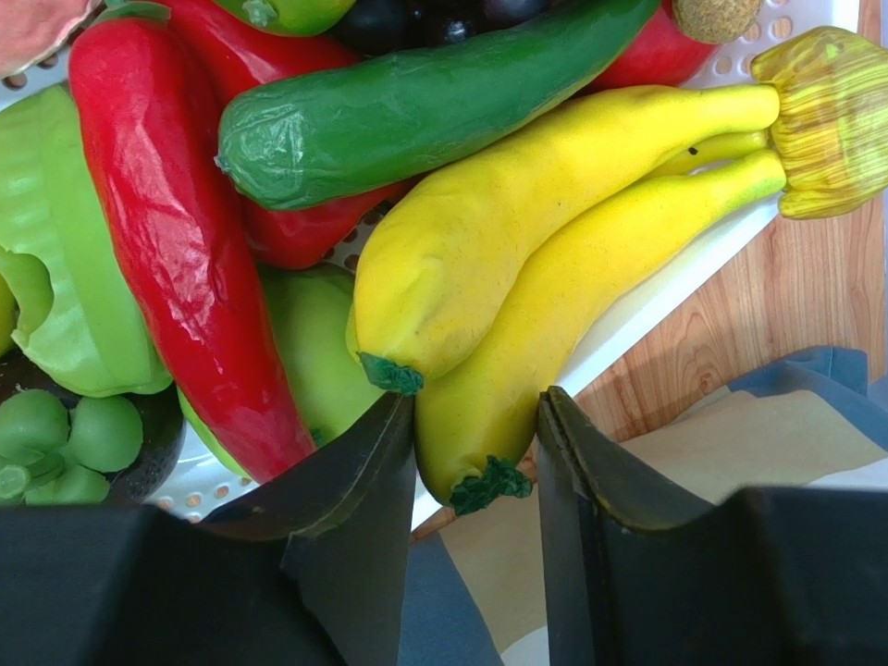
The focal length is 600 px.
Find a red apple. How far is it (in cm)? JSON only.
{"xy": [662, 58], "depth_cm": 18.4}
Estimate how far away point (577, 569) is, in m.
0.083
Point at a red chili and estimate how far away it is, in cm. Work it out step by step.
Pixel: (149, 109)
Endpoints: (119, 264), (241, 229)
Span in pixels = sqrt((241 - 119)^2 + (264 - 229)^2) = 127 px
True span: about 3.0 cm
Distance = focal length * true span / span in pixels = 600 * 3.0 / 127 = 14.2 cm
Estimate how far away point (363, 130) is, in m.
0.133
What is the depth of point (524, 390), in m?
0.146
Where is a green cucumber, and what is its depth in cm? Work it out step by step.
Pixel: (342, 130)
Endpoints: (428, 48), (459, 158)
Span in pixels = sqrt((459 - 428)^2 + (158 - 48)^2) = 114 px
True span: about 2.7 cm
Distance = focal length * true span / span in pixels = 600 * 2.7 / 114 = 14.2 cm
